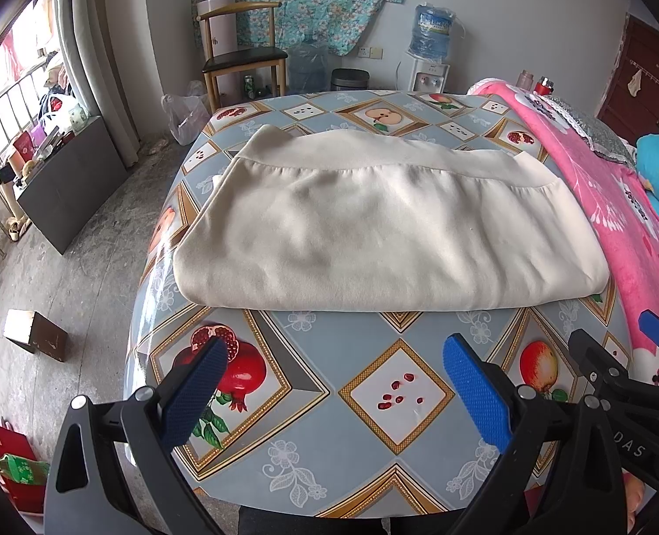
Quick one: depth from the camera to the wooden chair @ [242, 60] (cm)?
93.1 cm.
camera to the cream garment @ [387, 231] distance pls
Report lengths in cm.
24.4 cm.
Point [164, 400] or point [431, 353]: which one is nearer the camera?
Point [164, 400].
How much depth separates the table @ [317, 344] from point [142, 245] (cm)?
64.1 cm.
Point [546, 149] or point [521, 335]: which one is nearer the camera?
Point [521, 335].
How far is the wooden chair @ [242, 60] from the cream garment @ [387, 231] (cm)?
124.5 cm.
